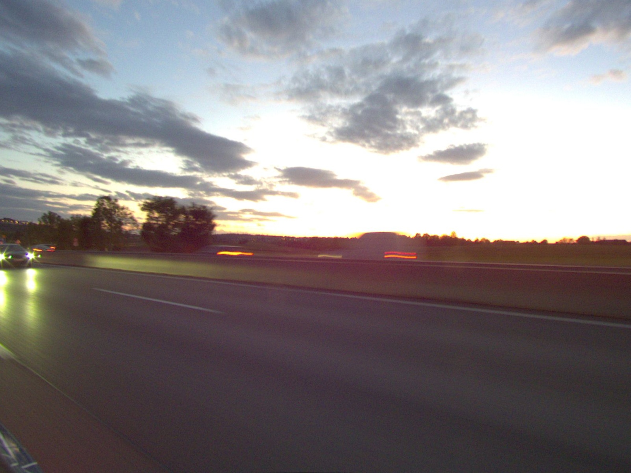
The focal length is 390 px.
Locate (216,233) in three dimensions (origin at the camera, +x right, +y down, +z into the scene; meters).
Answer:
(-14.59, -0.39, 57.67)

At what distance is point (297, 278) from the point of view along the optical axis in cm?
1266

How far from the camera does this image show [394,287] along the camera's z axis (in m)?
10.4

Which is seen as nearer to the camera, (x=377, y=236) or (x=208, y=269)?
(x=208, y=269)

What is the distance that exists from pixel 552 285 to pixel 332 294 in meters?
5.16

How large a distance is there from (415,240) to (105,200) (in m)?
69.2

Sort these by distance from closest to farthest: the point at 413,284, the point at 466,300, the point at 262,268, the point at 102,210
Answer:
the point at 466,300, the point at 413,284, the point at 262,268, the point at 102,210

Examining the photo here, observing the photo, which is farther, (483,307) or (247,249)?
(247,249)

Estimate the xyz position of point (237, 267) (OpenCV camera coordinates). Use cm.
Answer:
(-293, 111, 1469)

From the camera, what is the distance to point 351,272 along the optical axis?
448 inches

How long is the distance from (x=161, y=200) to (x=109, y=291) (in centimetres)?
5702

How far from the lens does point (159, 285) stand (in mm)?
13415

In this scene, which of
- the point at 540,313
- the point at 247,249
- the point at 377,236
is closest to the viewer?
the point at 540,313

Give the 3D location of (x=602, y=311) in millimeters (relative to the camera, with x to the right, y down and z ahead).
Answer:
(5353, 1363, 7447)

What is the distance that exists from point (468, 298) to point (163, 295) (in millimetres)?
8046

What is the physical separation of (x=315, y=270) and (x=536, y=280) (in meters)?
6.07

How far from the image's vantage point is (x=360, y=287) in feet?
36.1

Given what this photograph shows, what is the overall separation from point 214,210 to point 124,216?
78.6 ft

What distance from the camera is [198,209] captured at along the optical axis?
186ft

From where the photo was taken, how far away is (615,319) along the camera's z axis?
7.18 metres

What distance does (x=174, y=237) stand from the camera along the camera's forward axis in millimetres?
59730

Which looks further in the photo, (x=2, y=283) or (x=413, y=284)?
(x=2, y=283)

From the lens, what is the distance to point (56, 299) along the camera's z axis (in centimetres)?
1028
